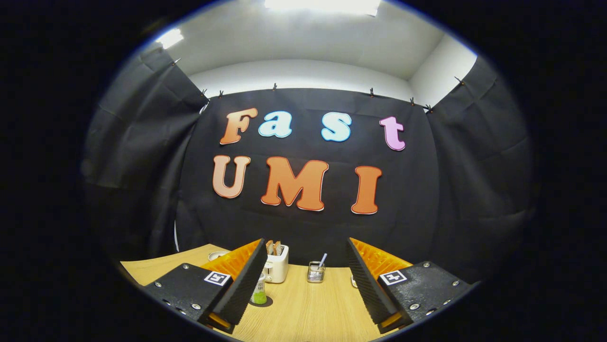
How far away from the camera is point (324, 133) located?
2.817 ft

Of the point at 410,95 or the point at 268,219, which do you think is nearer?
the point at 268,219

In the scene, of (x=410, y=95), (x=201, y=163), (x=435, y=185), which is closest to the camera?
(x=435, y=185)

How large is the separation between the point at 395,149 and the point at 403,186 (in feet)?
0.834

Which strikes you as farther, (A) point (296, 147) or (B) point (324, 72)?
(B) point (324, 72)

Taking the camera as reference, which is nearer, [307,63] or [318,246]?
[318,246]

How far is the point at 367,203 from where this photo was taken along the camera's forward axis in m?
0.756

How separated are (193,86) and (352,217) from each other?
5.789ft

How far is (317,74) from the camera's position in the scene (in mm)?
1633

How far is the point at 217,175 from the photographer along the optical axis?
0.887m

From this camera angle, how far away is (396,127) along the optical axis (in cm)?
84.1

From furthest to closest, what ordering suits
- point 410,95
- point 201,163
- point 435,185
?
point 410,95
point 201,163
point 435,185

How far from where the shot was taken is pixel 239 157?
2.898 feet

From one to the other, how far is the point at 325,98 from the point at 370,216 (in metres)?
0.909

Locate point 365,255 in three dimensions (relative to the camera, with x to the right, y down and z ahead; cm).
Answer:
(4.7, 7.3, 10.4)

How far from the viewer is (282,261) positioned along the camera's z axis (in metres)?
0.507

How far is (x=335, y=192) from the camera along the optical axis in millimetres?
781

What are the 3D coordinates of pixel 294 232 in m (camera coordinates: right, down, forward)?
(-0.066, 0.330, 0.762)

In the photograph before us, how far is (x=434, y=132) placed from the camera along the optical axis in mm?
814

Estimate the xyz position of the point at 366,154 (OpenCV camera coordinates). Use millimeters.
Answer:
(327, -147, 812)

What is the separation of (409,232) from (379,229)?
208 mm

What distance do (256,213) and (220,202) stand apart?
267 mm

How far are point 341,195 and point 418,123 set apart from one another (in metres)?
0.836
